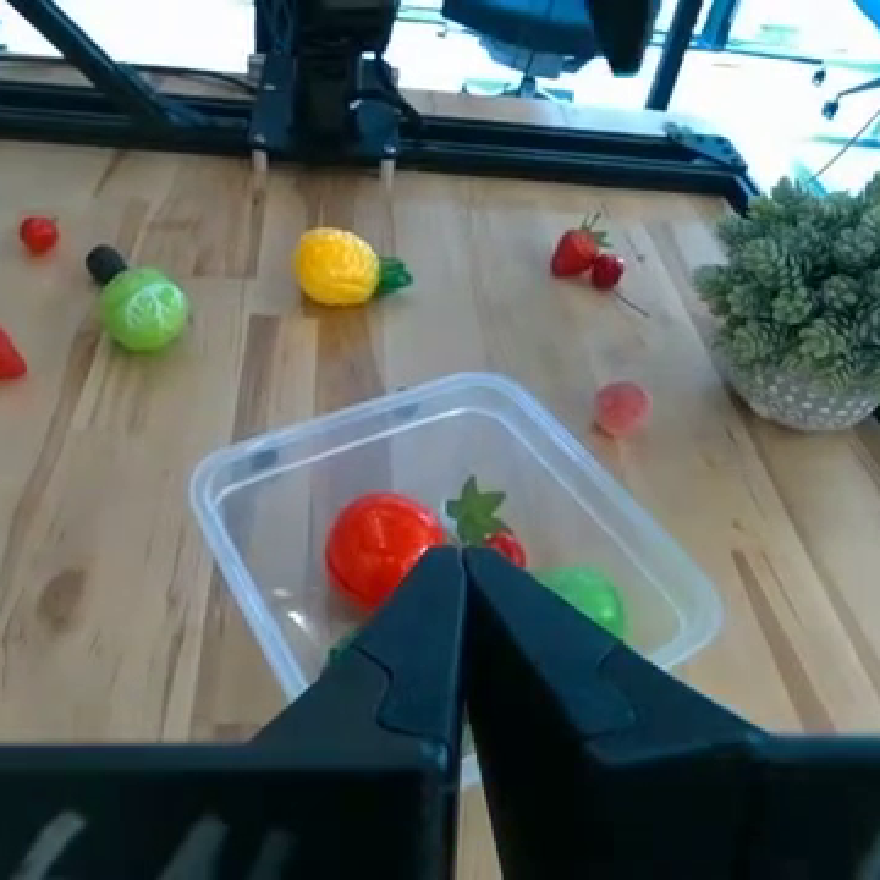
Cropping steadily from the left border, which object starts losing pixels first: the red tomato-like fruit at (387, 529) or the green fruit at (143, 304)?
the green fruit
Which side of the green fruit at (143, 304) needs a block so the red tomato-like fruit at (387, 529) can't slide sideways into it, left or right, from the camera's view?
right
